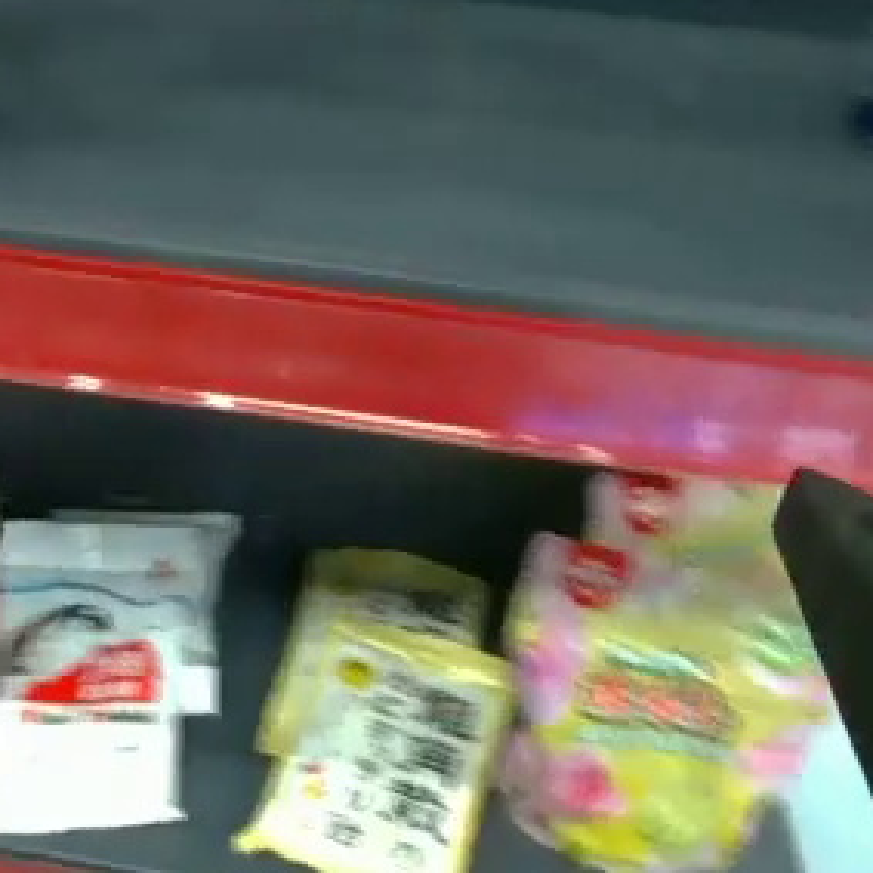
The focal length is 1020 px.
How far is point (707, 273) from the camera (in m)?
0.32
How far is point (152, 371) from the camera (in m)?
0.32
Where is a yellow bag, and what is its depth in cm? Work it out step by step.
Position in the image: (365, 815)
Opposite edges: (304, 730), (484, 794)
Size in the image = sqrt((484 - 304)^2 + (794 - 730)^2) = 191 px
True size ≈ 12.2 cm
Depth = focal length * true size / size in the image = 1020 * 12.2 / 191 = 65.2 cm
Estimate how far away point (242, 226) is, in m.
0.33
